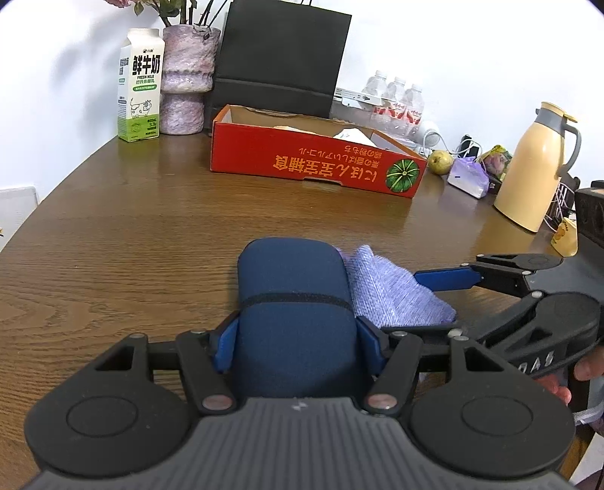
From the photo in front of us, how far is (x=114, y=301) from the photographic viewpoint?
0.158m

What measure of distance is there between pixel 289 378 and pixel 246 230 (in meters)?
0.174

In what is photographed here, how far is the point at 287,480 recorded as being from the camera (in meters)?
0.036

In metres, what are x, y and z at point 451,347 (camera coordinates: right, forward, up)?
(0.053, 0.085, -0.034)

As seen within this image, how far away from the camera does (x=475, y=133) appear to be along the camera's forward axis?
2.609 ft

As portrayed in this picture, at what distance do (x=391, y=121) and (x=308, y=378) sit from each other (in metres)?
0.736

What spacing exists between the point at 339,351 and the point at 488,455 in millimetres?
87

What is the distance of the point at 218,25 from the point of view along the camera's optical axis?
0.471m

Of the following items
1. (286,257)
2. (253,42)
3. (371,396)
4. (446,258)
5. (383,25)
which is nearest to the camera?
(371,396)

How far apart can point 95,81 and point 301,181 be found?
59.9cm

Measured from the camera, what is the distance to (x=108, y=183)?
0.294 m

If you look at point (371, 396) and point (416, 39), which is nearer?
point (371, 396)

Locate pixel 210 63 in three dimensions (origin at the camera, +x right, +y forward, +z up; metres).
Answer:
(-0.182, 0.458, 0.378)

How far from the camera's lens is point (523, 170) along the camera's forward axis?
469 mm

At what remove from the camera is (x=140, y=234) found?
22.4 cm

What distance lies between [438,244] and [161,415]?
34.1 cm

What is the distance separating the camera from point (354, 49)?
1.916 ft

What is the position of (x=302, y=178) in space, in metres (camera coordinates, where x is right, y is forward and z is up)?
(0.002, 0.390, 0.102)

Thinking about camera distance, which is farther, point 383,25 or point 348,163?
point 383,25

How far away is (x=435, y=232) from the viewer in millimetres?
349

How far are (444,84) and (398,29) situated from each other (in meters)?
0.231

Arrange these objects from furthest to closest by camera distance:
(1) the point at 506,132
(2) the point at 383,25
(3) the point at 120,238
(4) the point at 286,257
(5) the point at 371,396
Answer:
(1) the point at 506,132, (2) the point at 383,25, (3) the point at 120,238, (4) the point at 286,257, (5) the point at 371,396

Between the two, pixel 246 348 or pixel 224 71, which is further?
pixel 224 71
